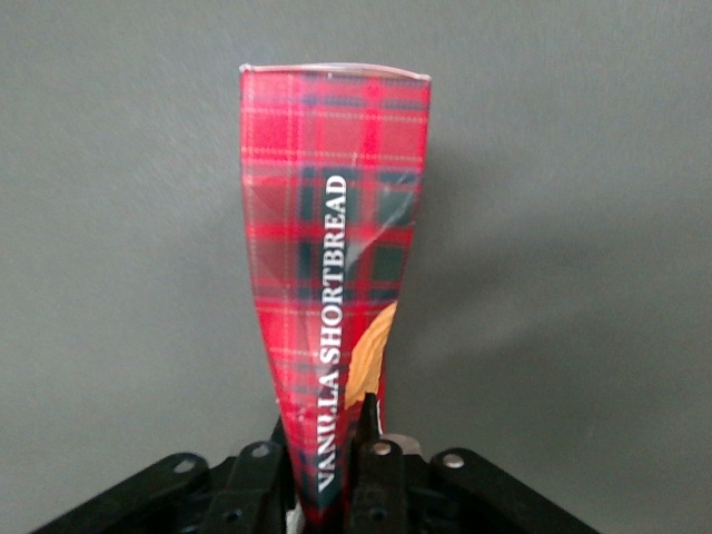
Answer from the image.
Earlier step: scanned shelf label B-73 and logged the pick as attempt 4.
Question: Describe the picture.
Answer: A black gripper holds a red tartan package labelled vanilla shortbread in front of a plain grey surface.

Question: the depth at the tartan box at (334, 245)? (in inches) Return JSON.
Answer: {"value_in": 3.9}

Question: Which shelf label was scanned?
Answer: The scanned shelf label was B-73.

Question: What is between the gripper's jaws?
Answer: The red tartan shortbread package

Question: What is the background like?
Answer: A plain grey surface

